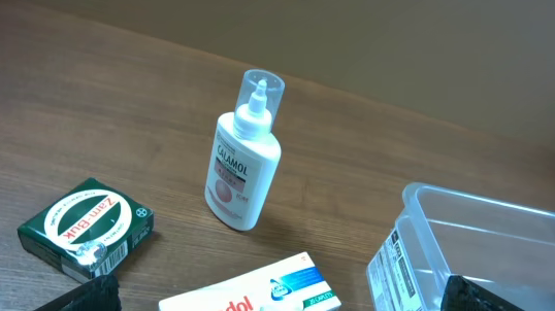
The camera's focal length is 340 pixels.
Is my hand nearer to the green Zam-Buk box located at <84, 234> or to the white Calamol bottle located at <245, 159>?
white Calamol bottle

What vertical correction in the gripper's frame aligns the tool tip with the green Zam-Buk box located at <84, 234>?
down by 0.067 meters

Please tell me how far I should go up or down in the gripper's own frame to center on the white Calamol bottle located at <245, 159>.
down by 0.030 meters

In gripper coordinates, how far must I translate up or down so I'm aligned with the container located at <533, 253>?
down by 0.121 meters

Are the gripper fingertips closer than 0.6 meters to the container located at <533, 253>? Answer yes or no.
yes

